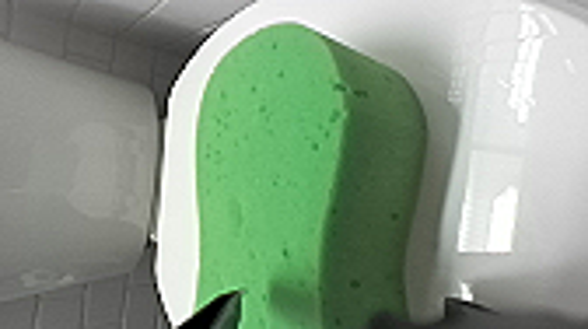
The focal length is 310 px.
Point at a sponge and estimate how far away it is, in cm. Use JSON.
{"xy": [313, 131], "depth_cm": 11.8}
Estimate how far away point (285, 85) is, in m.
0.13
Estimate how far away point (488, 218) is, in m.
0.12
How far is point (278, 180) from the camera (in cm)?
13.0
